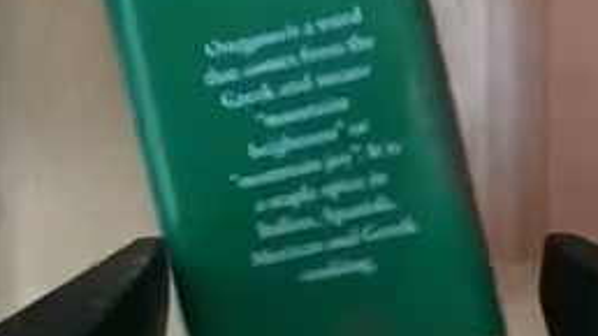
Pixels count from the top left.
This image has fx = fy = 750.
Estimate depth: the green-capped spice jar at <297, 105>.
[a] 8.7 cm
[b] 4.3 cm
a

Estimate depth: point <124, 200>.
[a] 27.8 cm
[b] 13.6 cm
b

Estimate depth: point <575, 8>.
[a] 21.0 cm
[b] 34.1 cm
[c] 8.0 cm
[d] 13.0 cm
d

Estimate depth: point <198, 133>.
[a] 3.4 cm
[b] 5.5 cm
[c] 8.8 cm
c

